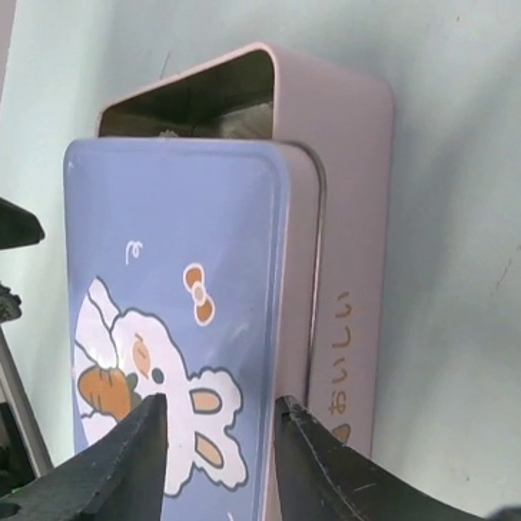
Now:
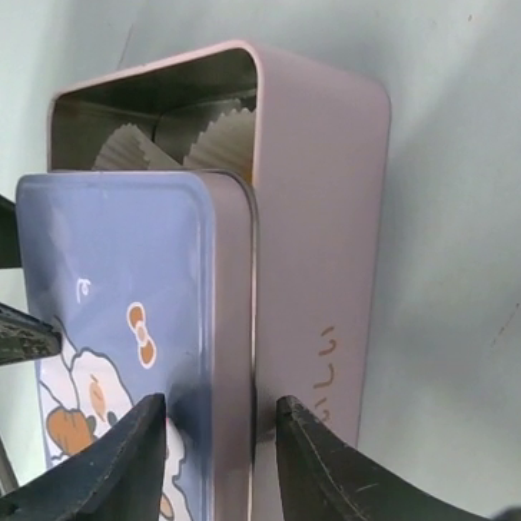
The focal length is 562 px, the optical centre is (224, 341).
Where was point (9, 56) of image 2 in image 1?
[58, 88]
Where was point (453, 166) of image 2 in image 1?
[449, 146]
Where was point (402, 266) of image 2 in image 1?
[410, 238]
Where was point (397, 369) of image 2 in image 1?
[409, 331]
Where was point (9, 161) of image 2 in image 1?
[57, 181]
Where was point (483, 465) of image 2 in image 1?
[488, 409]
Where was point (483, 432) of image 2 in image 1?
[486, 379]
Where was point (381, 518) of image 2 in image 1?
on the gripper
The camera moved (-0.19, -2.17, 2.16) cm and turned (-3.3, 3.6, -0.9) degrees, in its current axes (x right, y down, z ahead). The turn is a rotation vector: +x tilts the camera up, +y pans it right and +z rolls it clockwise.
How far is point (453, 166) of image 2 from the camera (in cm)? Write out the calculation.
Match in image 1: (449, 146)
Lens distortion: small
Without the rotation = (449, 146) rotated by (3.3, -3.6, 0.9) degrees = (417, 117)
Disparity in y = 117 - 166 = -49 px
Pixels from centre = 117 - 341 = -224 px
Depth = (focal length * move down - pixels from centre * move ahead) / disparity = (562 * (-2.17) - (-224) * 2.16) / (-49) = (-1219.54 - (-483.84)) / (-49) = -735.7 / (-49) = 15.0 cm
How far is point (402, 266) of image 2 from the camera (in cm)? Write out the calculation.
Match in image 1: (410, 238)
Lens distortion: small
Without the rotation = (410, 238) rotated by (3.3, -3.6, 0.9) degrees = (375, 209)
Disparity in y = 209 - 266 = -57 px
Pixels from centre = 209 - 341 = -132 px
Depth = (focal length * move down - pixels from centre * move ahead) / disparity = (562 * (-2.17) - (-132) * 2.16) / (-57) = (-1219.54 - (-285.12)) / (-57) = -934.42 / (-57) = 16.4 cm
